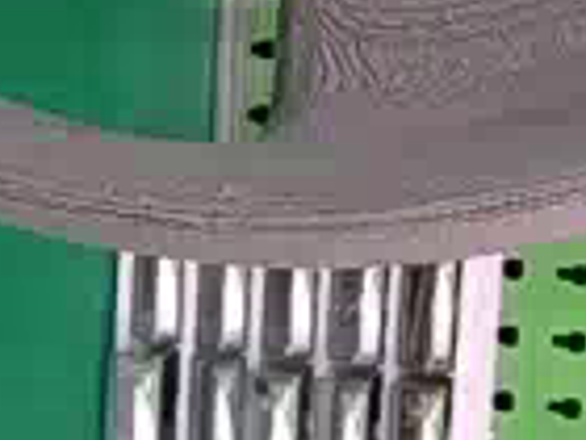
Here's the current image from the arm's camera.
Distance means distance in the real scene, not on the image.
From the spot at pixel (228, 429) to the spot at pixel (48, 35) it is 10 inches.
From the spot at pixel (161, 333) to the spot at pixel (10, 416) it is 4 inches.
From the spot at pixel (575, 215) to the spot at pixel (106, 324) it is 20 inches.
